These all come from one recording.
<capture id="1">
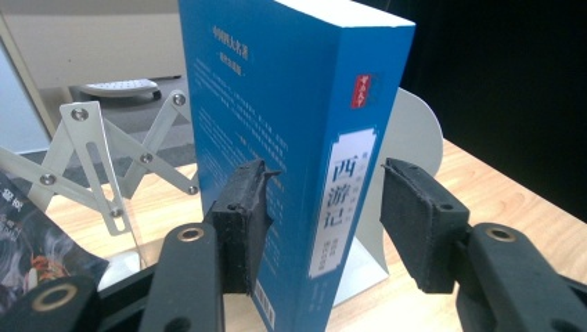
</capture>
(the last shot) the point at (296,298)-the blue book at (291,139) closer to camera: The blue book at (291,139)
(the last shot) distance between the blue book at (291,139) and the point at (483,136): 127.1cm
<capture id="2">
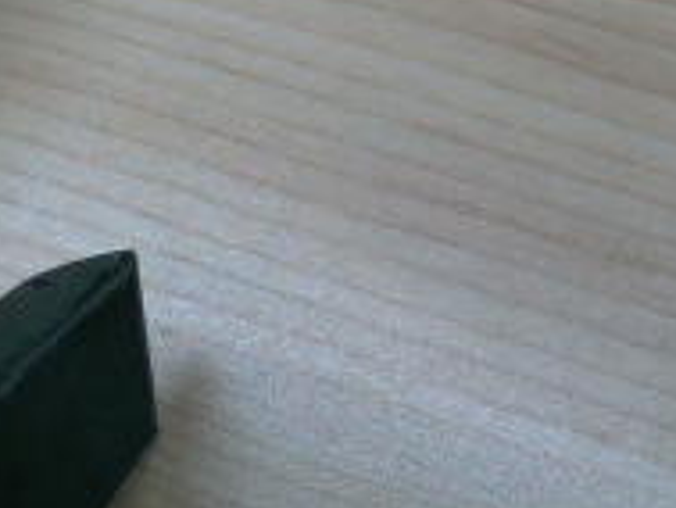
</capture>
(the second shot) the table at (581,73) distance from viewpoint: 11.7cm
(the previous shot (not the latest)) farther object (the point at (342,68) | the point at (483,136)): The point at (483,136)
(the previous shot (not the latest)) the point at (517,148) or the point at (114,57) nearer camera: The point at (517,148)
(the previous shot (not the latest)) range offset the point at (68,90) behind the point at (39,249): 139.2cm
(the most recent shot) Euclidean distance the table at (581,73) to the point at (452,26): 2.2cm
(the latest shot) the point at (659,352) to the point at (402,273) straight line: 3.6cm
